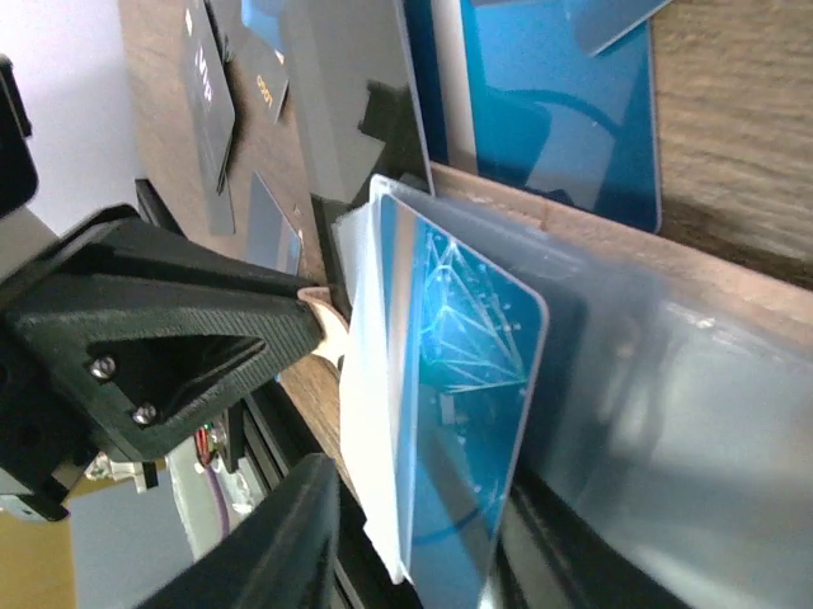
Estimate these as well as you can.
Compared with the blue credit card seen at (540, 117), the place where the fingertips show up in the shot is lower.
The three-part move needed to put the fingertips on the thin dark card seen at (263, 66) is 5 cm left, 7 cm up and 13 cm forward.
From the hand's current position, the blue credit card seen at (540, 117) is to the right.
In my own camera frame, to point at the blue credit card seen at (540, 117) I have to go up.
